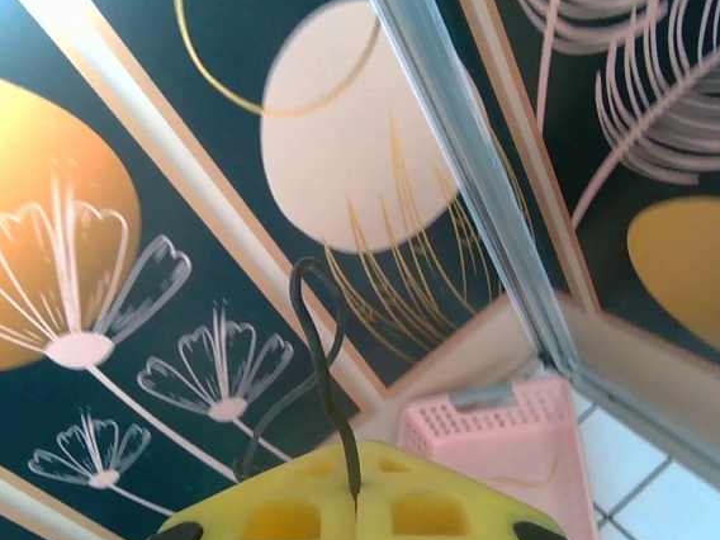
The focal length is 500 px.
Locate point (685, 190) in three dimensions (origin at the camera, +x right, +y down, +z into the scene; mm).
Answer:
(239, -58, 375)

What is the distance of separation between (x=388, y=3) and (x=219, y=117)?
0.190 meters

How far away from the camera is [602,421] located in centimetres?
60.6

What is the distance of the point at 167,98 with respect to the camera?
1.418 ft

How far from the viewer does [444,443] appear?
26.33 inches

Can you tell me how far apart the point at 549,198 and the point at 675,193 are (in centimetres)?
14.9

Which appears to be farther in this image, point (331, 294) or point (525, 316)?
point (525, 316)

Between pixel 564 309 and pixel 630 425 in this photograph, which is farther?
pixel 564 309

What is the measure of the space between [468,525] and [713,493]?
0.577 m

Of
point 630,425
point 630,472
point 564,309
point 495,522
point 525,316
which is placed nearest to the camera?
point 495,522

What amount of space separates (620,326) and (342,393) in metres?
0.335

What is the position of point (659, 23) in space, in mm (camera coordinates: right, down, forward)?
(180, -148, 308)

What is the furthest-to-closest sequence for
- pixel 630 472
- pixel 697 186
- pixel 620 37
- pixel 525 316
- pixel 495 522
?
1. pixel 525 316
2. pixel 630 472
3. pixel 697 186
4. pixel 620 37
5. pixel 495 522

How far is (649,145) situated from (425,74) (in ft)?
0.742

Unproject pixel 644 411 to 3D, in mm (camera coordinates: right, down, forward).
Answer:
(336, 167, 592)

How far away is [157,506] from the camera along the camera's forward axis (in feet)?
1.857

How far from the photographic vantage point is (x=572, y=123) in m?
0.426

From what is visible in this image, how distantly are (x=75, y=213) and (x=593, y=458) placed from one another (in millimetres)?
603

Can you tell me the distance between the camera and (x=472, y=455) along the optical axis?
64.4 centimetres

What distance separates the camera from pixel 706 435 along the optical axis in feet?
1.747

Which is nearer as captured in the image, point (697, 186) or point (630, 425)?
point (697, 186)

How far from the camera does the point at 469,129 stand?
53.7cm

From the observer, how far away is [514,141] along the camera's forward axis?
510mm
